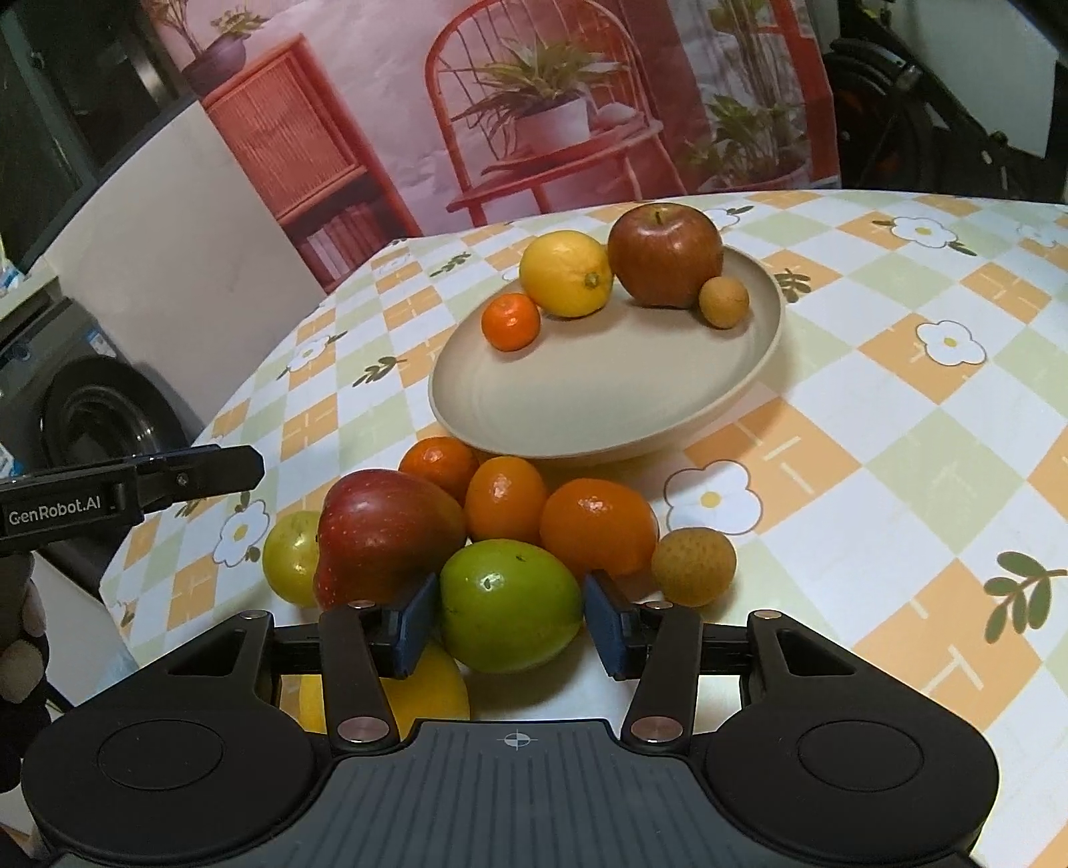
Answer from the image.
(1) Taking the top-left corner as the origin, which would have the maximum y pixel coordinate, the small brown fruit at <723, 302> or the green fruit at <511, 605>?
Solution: The green fruit
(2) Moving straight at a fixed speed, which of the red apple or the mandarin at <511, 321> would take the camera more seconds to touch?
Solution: The mandarin
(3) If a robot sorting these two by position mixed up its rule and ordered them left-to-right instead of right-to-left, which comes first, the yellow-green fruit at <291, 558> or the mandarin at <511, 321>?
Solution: The yellow-green fruit
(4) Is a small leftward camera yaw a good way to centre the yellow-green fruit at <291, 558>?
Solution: Yes
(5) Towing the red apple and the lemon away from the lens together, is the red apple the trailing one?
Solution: Yes
